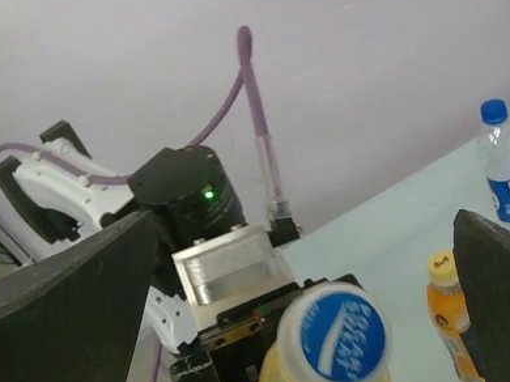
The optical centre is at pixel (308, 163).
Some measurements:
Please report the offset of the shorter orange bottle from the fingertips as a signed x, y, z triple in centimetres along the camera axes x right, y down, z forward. (13.1, 11.2, 32.8)
